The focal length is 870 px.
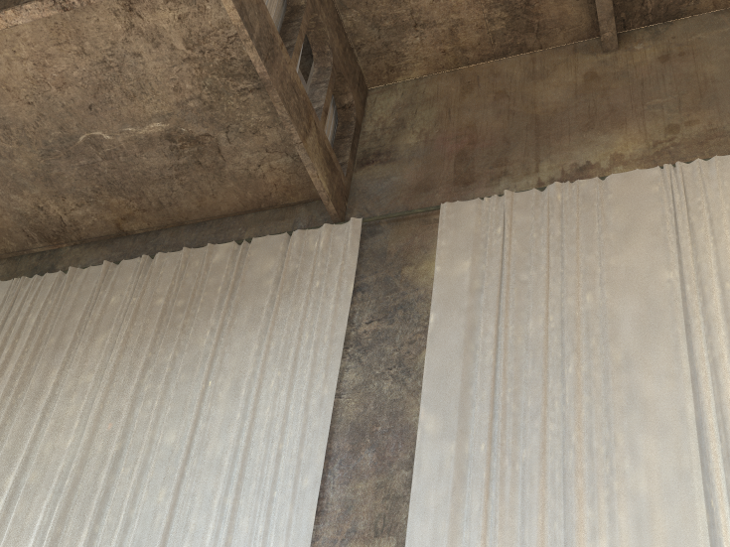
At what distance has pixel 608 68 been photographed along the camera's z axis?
11.3 m

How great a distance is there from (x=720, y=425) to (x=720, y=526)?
3.27 ft

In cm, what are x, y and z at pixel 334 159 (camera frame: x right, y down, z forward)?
(-38, -139, 1101)

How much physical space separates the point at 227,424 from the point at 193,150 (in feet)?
12.3

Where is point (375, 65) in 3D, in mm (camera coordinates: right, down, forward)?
(156, -2872, 12526)

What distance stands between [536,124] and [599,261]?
2674 mm

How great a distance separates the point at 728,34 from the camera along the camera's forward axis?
1095cm

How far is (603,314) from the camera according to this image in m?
8.50

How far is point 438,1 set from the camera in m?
11.7

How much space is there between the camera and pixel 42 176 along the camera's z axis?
38.6 ft

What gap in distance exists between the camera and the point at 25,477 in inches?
382

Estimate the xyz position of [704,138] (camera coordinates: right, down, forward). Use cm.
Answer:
(379, -149, 988)

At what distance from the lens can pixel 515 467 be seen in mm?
7682

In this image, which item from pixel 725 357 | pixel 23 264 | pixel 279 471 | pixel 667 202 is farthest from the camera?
pixel 23 264

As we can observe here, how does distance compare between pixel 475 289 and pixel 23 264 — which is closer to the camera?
pixel 475 289

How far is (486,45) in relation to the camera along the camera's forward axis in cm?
1210

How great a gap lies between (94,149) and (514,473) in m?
6.85

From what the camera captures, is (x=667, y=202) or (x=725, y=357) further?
(x=667, y=202)

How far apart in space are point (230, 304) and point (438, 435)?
347cm

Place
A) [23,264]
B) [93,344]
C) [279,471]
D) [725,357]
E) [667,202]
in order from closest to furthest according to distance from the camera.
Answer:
[725,357] → [279,471] → [667,202] → [93,344] → [23,264]

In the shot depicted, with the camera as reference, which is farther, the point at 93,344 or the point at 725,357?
the point at 93,344

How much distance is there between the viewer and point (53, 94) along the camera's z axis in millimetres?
10749

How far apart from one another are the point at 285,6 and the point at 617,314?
225 inches
